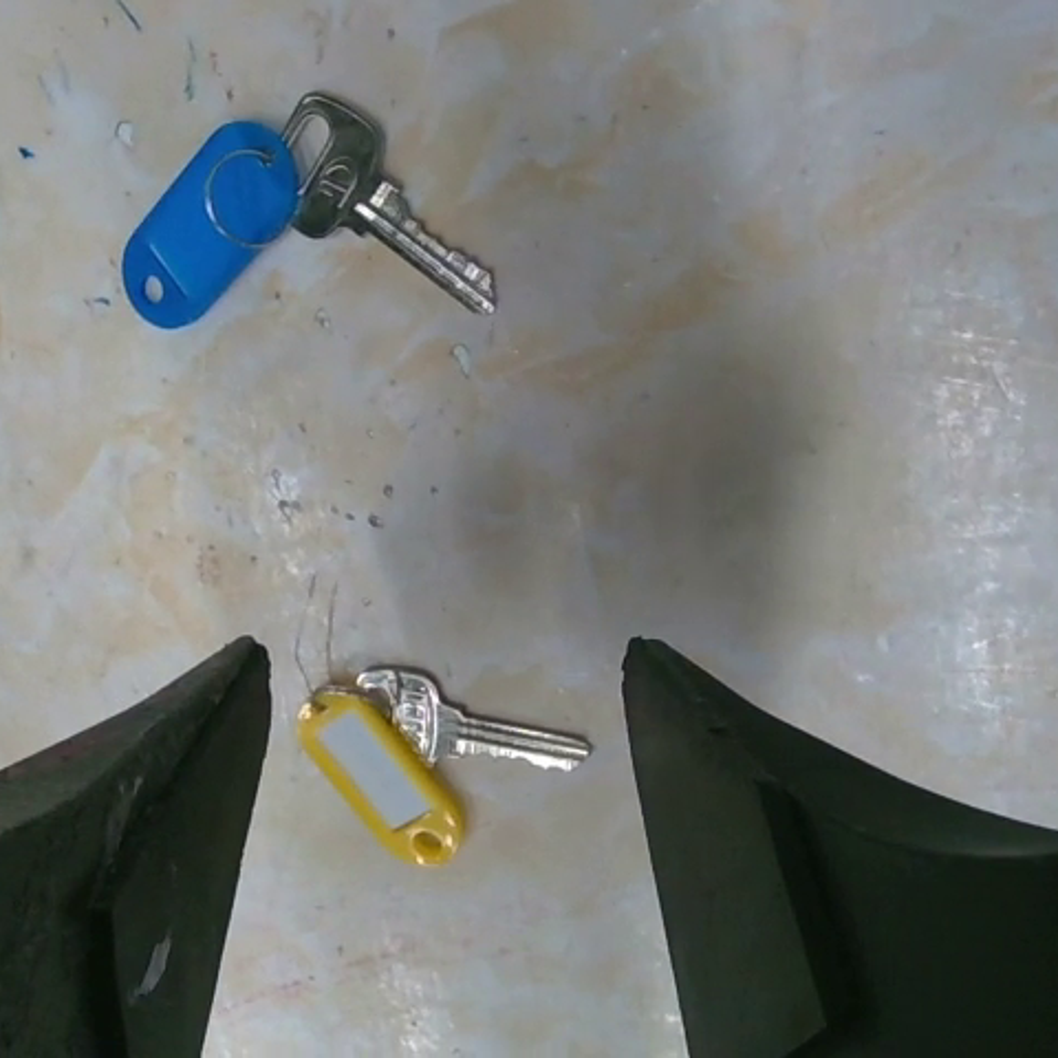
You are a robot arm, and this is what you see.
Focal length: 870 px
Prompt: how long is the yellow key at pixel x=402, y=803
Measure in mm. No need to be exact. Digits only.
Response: 48

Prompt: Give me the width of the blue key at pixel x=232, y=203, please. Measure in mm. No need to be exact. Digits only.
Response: 22

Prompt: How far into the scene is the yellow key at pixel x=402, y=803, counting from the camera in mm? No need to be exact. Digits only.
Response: 197

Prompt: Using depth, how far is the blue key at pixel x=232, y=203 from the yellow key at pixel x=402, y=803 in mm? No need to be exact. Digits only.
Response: 132

